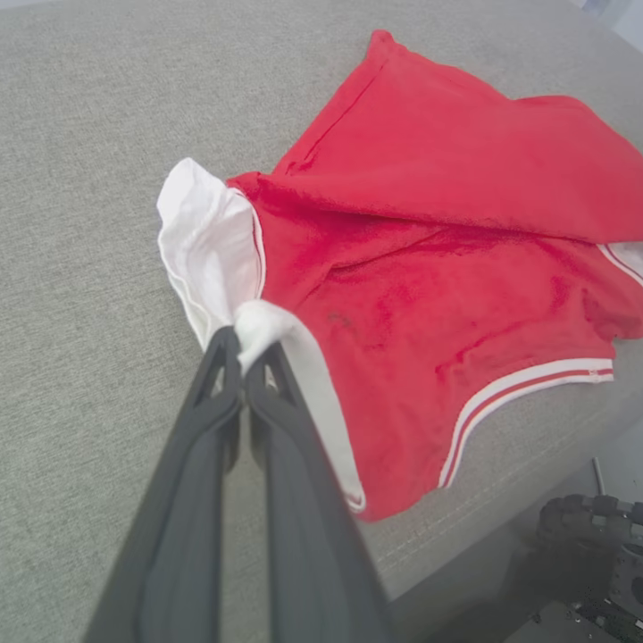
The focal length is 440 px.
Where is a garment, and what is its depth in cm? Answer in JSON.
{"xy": [433, 267], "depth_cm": 26.3}
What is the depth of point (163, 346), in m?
0.22
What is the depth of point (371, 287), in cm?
25.2
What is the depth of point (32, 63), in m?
0.31
